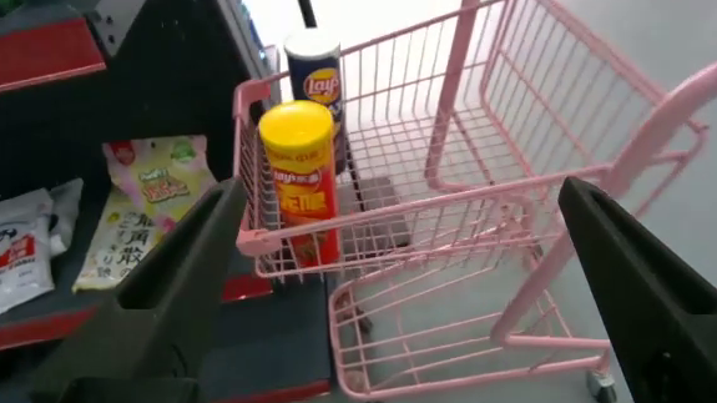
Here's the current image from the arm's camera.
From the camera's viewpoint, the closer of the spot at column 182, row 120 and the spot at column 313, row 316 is the spot at column 182, row 120.
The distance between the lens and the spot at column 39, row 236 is 72.6cm.
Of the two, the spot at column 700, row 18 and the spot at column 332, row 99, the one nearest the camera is the spot at column 332, row 99.
